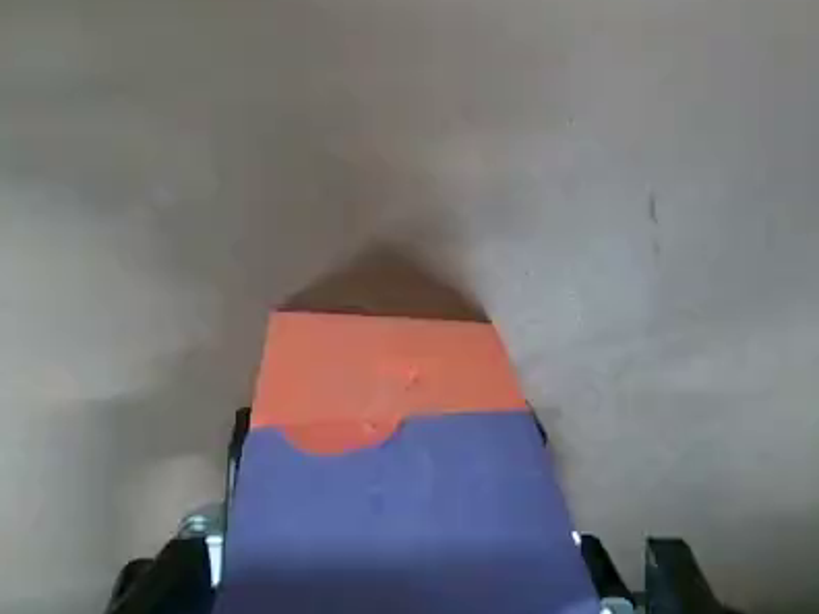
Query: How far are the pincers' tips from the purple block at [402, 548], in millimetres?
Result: 23 mm
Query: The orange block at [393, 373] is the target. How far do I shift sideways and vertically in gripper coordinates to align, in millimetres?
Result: Left by 12 mm, up by 25 mm
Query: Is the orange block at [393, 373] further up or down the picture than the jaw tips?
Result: Up
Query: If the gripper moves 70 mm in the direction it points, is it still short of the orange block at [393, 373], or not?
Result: No
